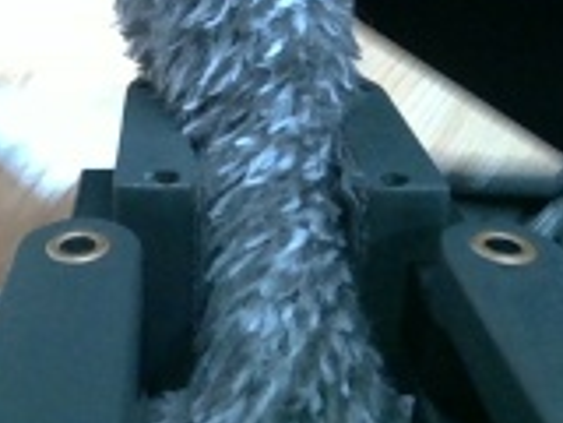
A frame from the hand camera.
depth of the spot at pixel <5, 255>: 289 mm
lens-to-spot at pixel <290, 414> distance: 76 mm
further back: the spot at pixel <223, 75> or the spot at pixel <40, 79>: the spot at pixel <40, 79>
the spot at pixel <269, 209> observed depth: 89 mm
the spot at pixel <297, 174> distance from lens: 92 mm
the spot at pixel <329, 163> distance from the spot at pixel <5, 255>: 226 mm
